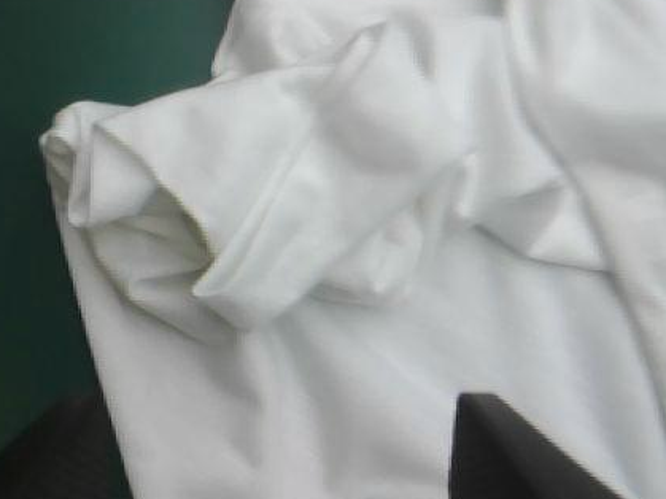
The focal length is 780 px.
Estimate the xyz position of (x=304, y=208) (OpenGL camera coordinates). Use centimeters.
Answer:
(-0.9, 1.2, -23.2)

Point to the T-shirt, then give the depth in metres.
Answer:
(569,107), 0.279 metres

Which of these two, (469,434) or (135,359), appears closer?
(469,434)

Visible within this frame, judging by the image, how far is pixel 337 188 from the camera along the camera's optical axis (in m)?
0.237

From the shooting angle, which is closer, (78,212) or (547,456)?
(547,456)

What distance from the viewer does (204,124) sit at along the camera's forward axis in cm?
22.4

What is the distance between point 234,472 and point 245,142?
103 mm

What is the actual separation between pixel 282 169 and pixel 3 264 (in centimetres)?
9.5

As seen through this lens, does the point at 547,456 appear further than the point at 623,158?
No

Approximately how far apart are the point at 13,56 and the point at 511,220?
0.174m

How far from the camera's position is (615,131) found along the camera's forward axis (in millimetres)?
281

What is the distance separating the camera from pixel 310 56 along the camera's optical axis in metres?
0.254

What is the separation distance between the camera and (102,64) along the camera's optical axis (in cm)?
25.7

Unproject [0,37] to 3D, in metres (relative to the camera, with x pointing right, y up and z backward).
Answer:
(-0.109, 0.070, -0.253)

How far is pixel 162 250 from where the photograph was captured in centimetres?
24.7

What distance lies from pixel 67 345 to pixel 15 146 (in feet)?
0.219

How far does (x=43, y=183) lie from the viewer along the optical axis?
0.817 ft

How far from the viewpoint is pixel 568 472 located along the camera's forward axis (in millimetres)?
94
